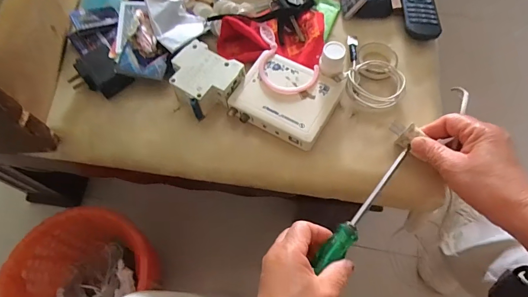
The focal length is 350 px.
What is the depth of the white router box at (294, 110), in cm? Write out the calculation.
Opposite edges: (244, 77), (329, 117)
Real size ≈ 10.9 cm
Size in the image = √((329 − 244)² + (117 − 77)²) = 94 px
Distance from the camera = focal length × real size / size in the image = 350 × 10.9 / 94 = 40.6 cm
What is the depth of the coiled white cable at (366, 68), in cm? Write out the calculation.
Opposite edges: (355, 37), (355, 108)
Real size ≈ 8.6 cm
Size in the image = 108 − 37 = 71 px
Distance from the camera = focal length × real size / size in the image = 350 × 8.6 / 71 = 42.4 cm
